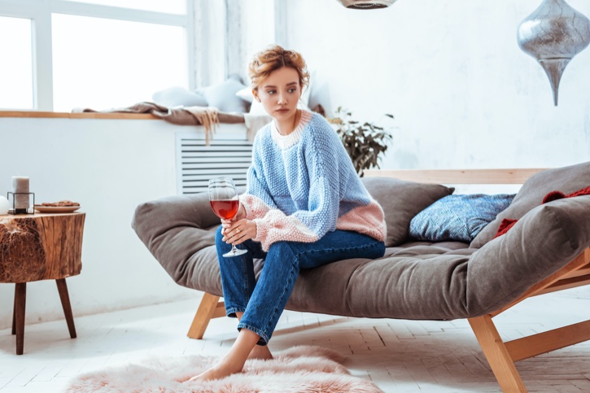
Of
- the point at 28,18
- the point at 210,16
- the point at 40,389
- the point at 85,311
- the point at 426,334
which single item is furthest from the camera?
the point at 210,16

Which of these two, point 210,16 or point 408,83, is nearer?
point 408,83

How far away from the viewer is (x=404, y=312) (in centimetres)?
211

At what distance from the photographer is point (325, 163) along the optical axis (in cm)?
233

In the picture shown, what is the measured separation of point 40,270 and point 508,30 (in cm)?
260

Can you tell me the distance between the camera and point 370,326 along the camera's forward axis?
10.2 feet

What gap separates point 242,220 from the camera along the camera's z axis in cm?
218

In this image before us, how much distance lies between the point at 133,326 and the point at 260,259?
1031 mm

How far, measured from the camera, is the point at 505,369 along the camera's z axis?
2.04 meters

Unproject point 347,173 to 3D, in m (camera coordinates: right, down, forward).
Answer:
(0.18, -0.08, 2.43)

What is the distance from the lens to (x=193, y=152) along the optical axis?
4.10 metres

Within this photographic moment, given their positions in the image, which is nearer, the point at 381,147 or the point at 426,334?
the point at 426,334

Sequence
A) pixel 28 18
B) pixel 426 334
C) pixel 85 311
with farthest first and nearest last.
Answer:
1. pixel 28 18
2. pixel 85 311
3. pixel 426 334

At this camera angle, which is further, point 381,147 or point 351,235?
point 381,147

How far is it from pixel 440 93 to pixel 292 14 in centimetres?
151

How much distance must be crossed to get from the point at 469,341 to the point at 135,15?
351cm

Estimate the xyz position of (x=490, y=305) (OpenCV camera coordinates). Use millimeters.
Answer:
(539, 301, 1956)

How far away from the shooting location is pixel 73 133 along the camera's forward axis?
3.59 meters

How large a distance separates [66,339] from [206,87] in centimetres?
262

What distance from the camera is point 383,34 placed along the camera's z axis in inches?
173

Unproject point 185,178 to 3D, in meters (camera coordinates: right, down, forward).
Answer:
(-0.63, -0.10, 4.07)

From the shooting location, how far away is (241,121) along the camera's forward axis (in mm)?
4356

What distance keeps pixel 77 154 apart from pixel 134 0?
195 cm
